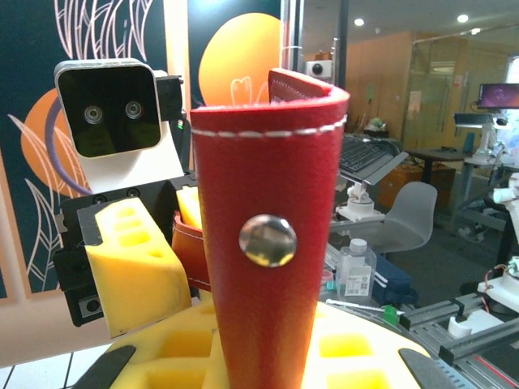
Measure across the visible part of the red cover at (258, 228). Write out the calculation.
Physical span ~ 2.1 cm
Endpoints: (202, 220), (327, 239)
Apparent span = sqrt((327 - 202)**2 + (239 - 220)**2) = 126 px
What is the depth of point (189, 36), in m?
0.639
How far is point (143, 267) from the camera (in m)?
0.105
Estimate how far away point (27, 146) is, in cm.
59.4
